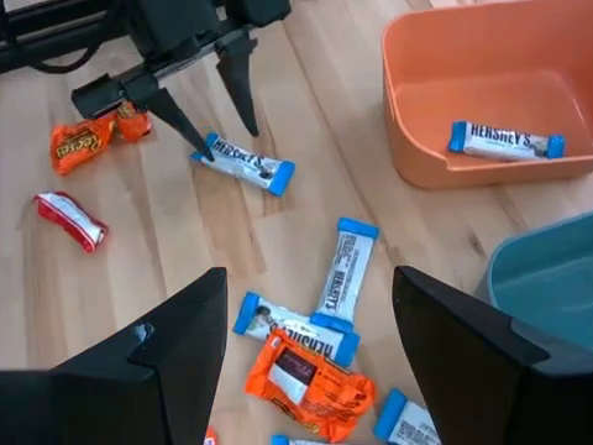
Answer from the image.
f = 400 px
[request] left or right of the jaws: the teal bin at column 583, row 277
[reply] right
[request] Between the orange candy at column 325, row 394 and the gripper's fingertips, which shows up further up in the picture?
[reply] the gripper's fingertips
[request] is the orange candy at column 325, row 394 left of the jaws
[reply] no
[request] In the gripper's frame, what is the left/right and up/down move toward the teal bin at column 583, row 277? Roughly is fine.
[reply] 22 cm right; 9 cm down
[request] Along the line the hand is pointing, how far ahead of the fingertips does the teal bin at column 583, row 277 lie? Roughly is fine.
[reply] approx. 18 cm
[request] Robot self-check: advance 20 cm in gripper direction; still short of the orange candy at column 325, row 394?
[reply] no
